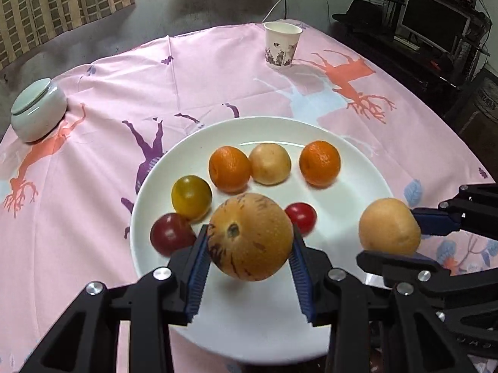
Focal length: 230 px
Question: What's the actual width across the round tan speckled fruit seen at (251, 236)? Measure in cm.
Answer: Maybe 3.9 centimeters.

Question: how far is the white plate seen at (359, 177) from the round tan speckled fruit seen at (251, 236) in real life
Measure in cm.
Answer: I get 19.1 centimeters.

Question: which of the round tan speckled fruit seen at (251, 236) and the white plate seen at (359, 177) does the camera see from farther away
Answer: The white plate, I'd say.

